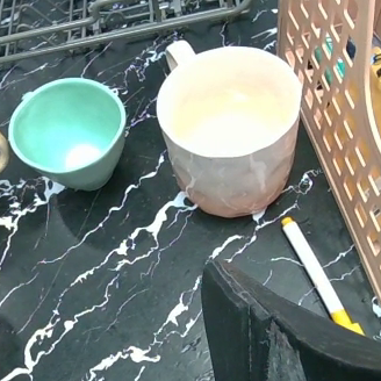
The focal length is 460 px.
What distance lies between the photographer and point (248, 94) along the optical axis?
317mm

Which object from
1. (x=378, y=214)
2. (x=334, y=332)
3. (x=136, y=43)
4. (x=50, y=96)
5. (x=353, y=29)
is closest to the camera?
(x=334, y=332)

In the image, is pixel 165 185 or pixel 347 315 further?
pixel 165 185

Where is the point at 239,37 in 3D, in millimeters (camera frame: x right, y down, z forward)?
(43, -141, 442)

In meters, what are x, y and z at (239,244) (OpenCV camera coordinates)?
(0.035, 0.039, 0.337)

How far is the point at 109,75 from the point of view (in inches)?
17.38

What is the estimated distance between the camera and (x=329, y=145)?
0.341m

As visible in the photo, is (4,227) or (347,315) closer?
(347,315)

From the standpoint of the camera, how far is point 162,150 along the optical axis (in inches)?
15.27

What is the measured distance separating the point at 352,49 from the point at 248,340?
0.237 m

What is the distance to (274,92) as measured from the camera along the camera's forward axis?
0.996ft

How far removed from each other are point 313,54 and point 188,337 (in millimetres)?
211

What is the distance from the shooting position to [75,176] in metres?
0.322

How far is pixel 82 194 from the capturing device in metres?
0.375

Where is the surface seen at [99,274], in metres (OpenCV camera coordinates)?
(-0.069, 0.063, 0.336)

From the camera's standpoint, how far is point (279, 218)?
0.344 m

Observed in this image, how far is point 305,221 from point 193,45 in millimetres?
206

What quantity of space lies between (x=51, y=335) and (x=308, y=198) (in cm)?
21.2

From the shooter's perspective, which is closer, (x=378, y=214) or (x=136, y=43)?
(x=378, y=214)

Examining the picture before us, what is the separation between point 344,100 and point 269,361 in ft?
0.771

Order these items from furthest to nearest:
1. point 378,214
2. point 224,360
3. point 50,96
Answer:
1. point 50,96
2. point 378,214
3. point 224,360

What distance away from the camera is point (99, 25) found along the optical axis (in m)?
0.463

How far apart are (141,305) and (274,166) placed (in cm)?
13.2
